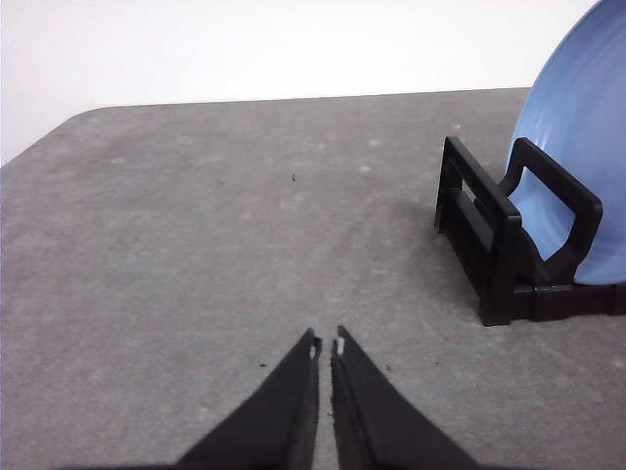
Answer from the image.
Check whether the distance from the camera to the spot at [13, 92] is below 1 m. (Y/N) Y.
I want to know how far the spot at [495, 212] is from the camera. Round it. 0.26 m.
Q: distance between the spot at [495, 212] and the spot at [396, 81]? Round it. 0.49 m.
What's the depth to the spot at [396, 81]? Round it. 0.69 m.
what depth is the spot at [60, 414] at
Round it. 0.24 m.
what's the real distance the spot at [146, 305] to the spot at [592, 40]
Round it. 0.37 m.
The spot at [112, 181] or the spot at [592, 40]: which one is farther away from the camera? The spot at [112, 181].
